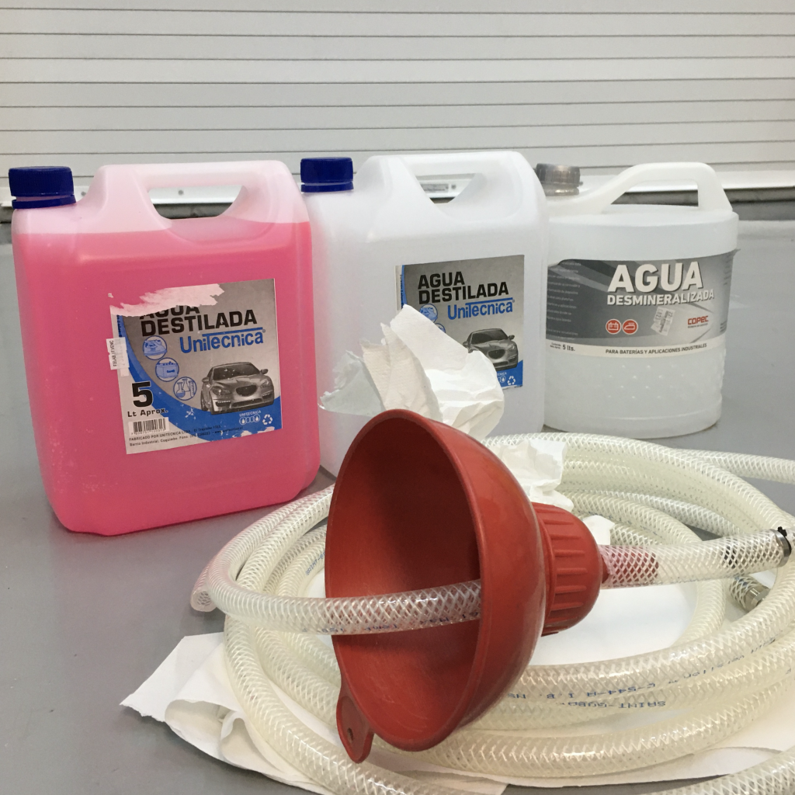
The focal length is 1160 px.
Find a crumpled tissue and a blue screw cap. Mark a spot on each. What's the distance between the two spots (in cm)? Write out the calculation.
Crumpled tissue: at (419, 377), depth ≈ 71.4 cm
Blue screw cap: at (41, 186), depth ≈ 77.4 cm
Difference in the image plane ≈ 28.2 cm
Depth difference = 77.4 - 71.4 = 6.0 cm
Distance = √(difference in the image plane² + depth difference²) = √(28.2² + 6.0²) = 28.8 cm
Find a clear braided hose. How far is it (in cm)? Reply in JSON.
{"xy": [692, 560], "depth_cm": 64.1}
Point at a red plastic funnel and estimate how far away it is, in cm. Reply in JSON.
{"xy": [444, 541], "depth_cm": 63.1}
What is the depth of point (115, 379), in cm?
79.7
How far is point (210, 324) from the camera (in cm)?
81.8
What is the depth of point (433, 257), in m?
0.874
